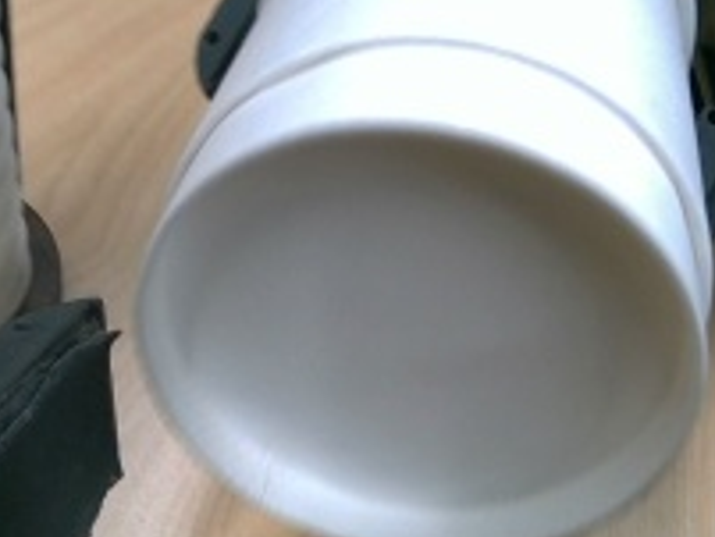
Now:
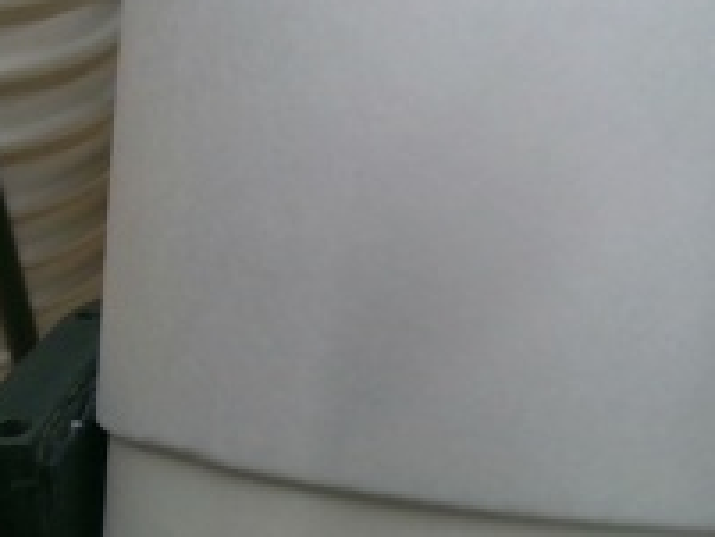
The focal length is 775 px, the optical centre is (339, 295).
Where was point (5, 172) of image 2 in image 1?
out of view
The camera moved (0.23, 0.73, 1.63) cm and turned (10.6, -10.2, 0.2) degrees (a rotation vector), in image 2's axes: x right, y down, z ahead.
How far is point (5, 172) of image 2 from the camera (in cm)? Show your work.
Same point in image 1: out of view, so can't triangulate
Depth by eye: about 14.4 cm
